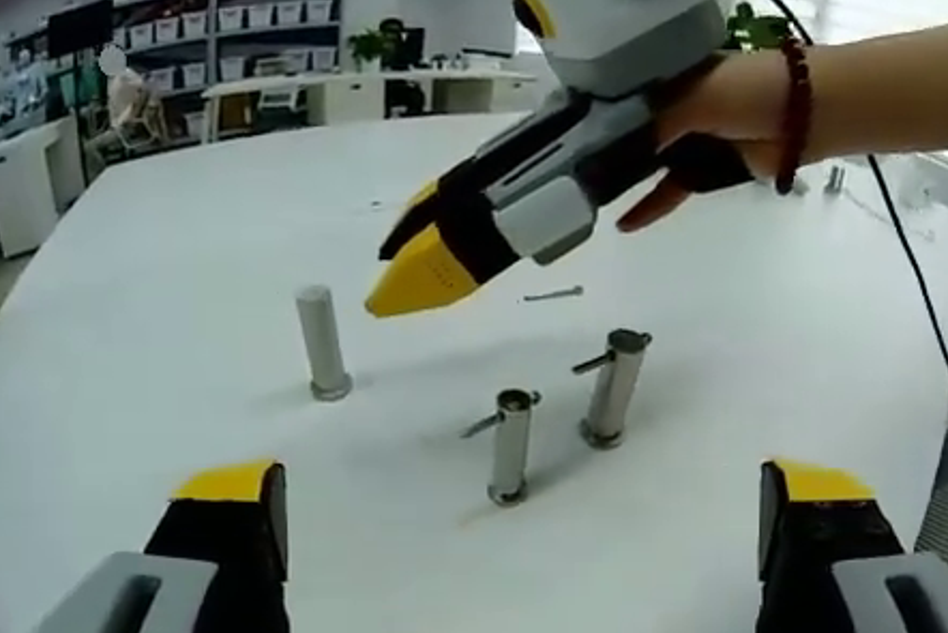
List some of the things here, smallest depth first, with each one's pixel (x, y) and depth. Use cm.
1. metal cylinder with pin: [618, 367]; 20.7 cm
2. white cylinder: [331, 380]; 23.9 cm
3. white office desk: [357, 95]; 269.2 cm
4. green potted plant: [367, 48]; 300.7 cm
5. white storage bin: [168, 28]; 325.8 cm
6. white storage bin: [232, 18]; 362.6 cm
7. white storage bin: [258, 16]; 377.9 cm
8. white storage bin: [288, 13]; 397.1 cm

